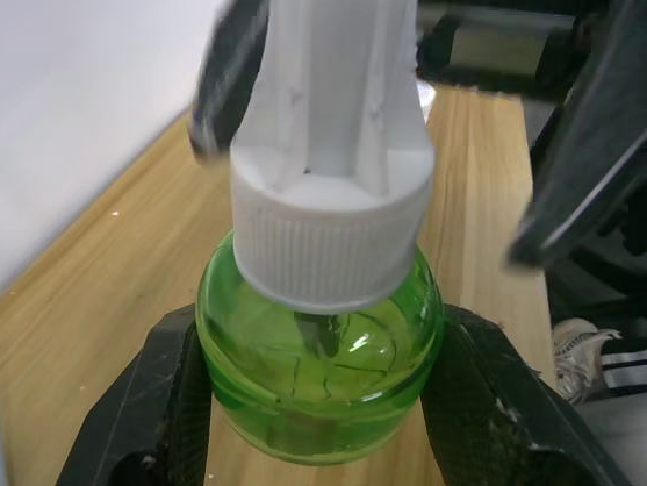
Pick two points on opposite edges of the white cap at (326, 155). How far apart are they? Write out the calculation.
Physical span ≈ 2.5 cm
Endpoints: (231, 155), (433, 155)
Span in pixels = 433 - 231 = 202 px
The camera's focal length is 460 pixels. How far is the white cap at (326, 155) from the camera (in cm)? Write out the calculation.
Distance = focal length × physical span / span in pixels = 460 × 2.5 / 202 = 5.7 cm
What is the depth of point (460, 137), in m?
0.391
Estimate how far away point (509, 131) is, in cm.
41.1
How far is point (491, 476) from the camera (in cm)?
6.3
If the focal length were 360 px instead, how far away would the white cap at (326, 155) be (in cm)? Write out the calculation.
Distance = focal length × physical span / span in pixels = 360 × 2.5 / 202 = 4.5 cm
